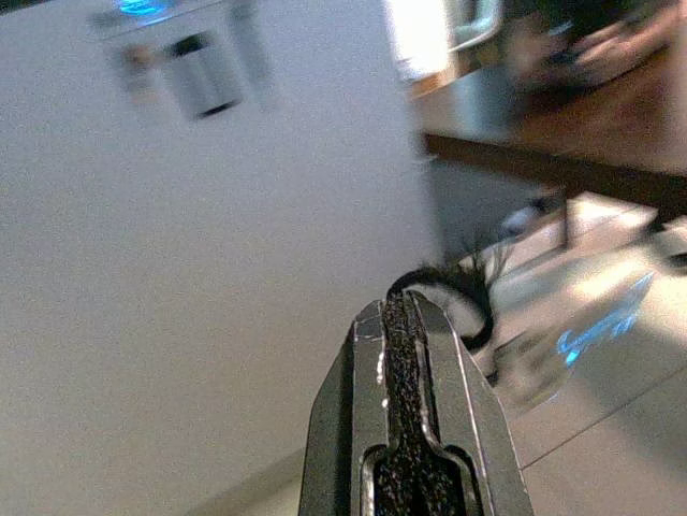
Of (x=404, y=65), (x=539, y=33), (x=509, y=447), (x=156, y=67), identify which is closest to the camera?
(x=509, y=447)

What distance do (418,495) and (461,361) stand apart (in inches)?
0.97

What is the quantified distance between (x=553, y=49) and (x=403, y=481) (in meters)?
0.998

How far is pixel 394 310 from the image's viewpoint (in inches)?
3.63

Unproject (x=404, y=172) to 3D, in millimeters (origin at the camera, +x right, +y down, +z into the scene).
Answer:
(106, -152, 786)

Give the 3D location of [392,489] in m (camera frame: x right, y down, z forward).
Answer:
(0.007, 0.033, 0.062)

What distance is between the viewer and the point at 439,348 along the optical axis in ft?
0.263

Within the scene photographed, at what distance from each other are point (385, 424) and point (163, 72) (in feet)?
1.921

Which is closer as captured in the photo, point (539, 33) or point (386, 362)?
point (386, 362)

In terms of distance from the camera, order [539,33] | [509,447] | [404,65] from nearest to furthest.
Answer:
[509,447], [404,65], [539,33]

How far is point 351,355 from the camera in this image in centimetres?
8.1

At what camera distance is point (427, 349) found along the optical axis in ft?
0.263

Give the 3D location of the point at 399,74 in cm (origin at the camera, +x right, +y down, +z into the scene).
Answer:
(8.8, -29.4, 70.3)

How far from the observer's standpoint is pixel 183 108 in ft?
1.861

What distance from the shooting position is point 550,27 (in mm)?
899

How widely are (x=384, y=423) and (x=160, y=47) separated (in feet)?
1.920

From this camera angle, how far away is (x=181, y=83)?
1.817 ft

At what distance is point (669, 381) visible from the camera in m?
0.924

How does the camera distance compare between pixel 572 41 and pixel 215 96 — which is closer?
pixel 215 96

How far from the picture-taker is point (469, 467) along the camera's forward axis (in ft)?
0.203

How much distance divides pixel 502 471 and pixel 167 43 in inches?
23.59

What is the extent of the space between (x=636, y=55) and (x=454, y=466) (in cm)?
104.3

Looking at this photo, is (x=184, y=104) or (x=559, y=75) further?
(x=559, y=75)
